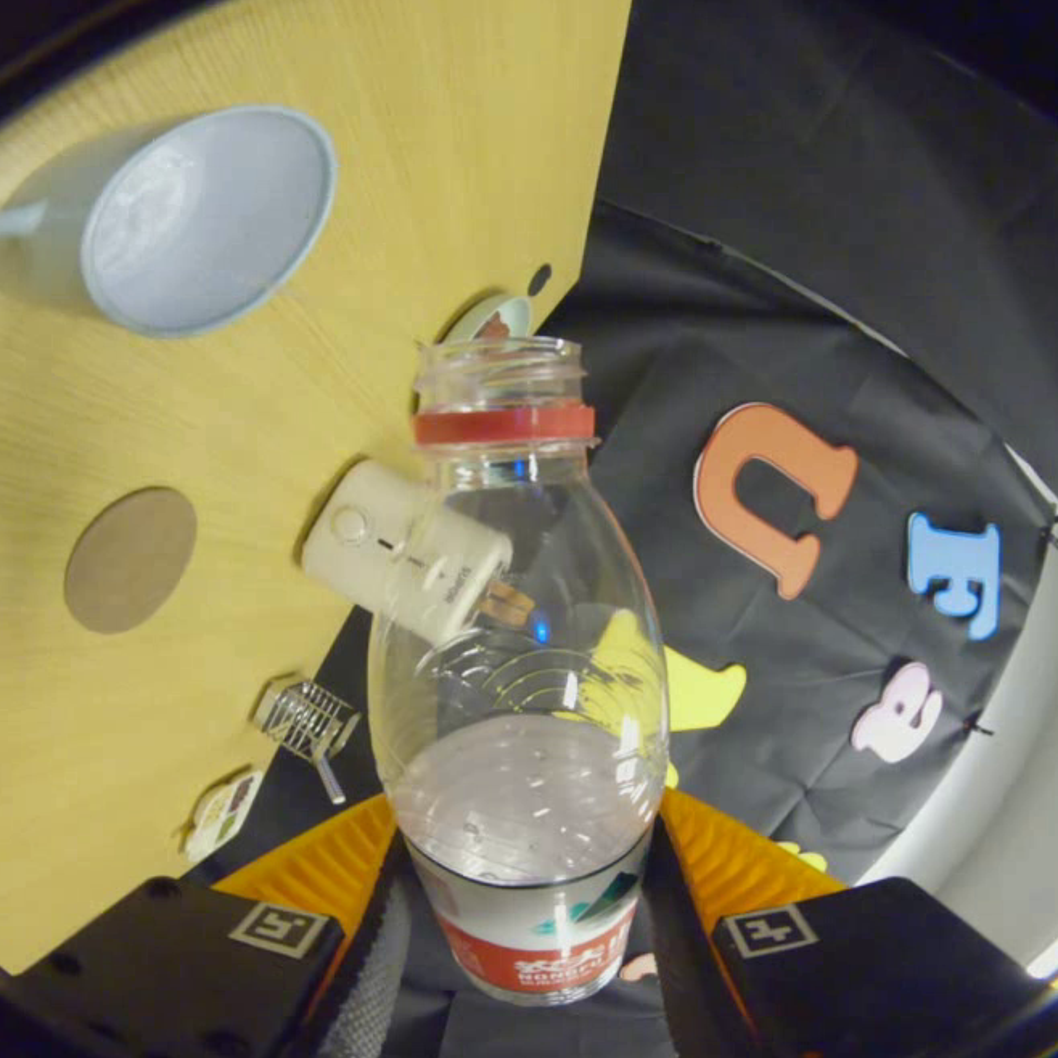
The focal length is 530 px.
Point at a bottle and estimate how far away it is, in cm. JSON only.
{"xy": [518, 648], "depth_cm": 9.1}
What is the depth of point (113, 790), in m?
0.359
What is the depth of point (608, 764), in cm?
9.3
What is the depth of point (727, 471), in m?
0.864
